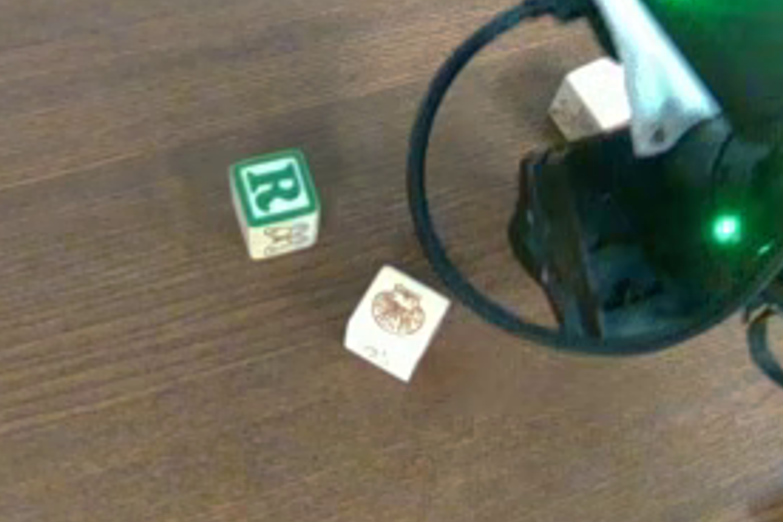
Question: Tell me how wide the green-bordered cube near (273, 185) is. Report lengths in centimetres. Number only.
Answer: 3.2

